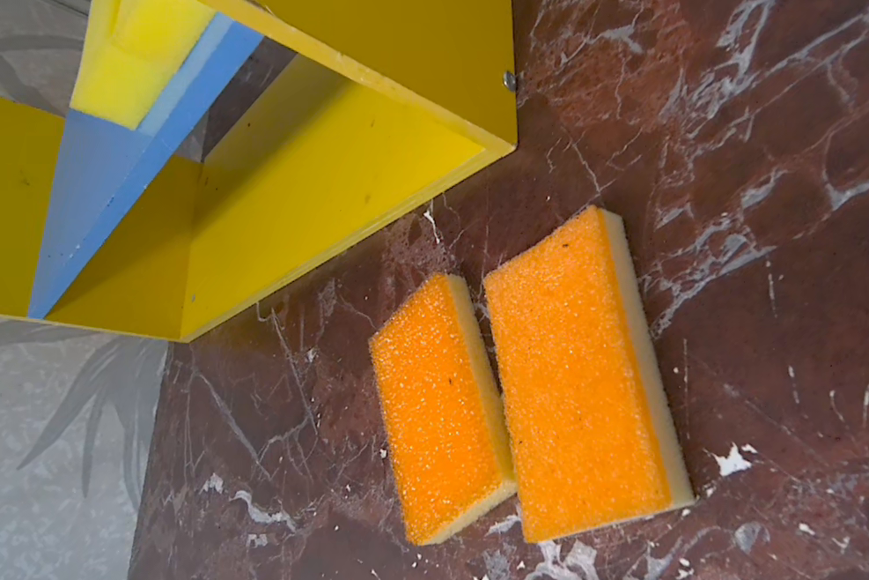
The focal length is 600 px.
Query: Laying a cloth over one half of the frame, left or right, which half leaves the shelved orange sponge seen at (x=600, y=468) covered?
Result: Right
Query: Should a rope on the shelved orange sponge be pulled rightwards to centre it in the frame?
Result: No
